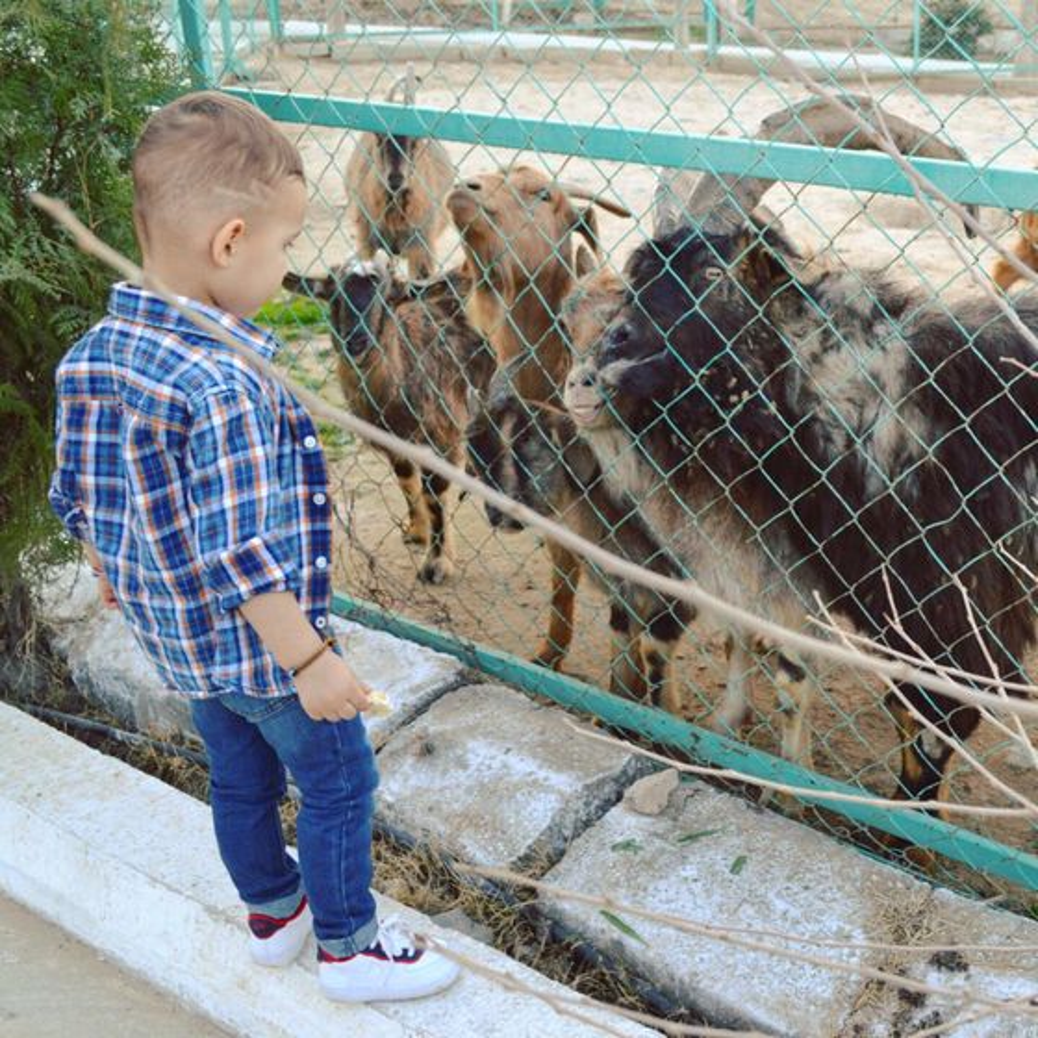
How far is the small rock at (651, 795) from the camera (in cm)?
313.3
